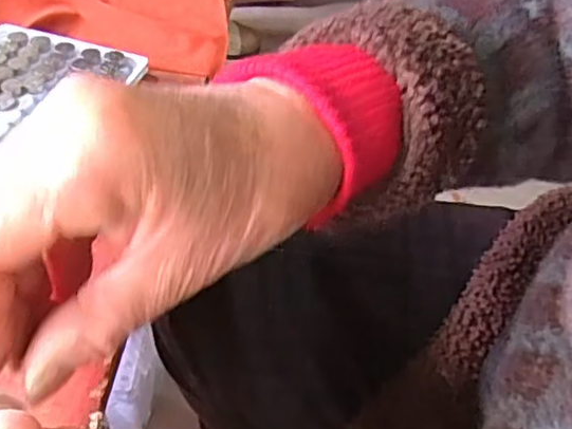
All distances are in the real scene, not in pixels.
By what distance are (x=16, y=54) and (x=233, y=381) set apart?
224 mm

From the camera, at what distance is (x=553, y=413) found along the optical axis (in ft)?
0.780

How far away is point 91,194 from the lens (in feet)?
0.541

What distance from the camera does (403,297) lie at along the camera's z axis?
38.9 centimetres

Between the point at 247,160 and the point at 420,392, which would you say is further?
the point at 420,392

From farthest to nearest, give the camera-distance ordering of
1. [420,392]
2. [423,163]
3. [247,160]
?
1. [420,392]
2. [423,163]
3. [247,160]

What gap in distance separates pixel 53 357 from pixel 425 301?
0.251 metres

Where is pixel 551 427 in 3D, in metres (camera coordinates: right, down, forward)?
(0.088, 0.070, 0.234)

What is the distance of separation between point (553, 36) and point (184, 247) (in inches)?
7.47

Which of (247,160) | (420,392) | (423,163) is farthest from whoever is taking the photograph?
(420,392)

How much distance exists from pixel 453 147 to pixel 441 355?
0.513 feet

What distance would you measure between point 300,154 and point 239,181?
0.024 m

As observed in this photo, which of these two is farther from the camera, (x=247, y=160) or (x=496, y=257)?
(x=496, y=257)

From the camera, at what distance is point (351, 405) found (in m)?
0.404

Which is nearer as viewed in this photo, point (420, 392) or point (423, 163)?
point (423, 163)

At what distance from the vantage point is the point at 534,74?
27.8 cm

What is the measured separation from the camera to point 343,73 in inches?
9.00

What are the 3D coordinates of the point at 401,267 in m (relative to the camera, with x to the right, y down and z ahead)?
(0.065, 0.030, 0.391)

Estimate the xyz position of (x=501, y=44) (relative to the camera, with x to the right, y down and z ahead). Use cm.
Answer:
(8.5, -6.8, 26.9)

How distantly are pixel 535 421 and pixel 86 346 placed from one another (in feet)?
0.503

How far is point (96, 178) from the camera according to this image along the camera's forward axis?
0.536 feet

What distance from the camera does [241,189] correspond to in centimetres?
19.1

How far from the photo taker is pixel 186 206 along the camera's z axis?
18.3cm
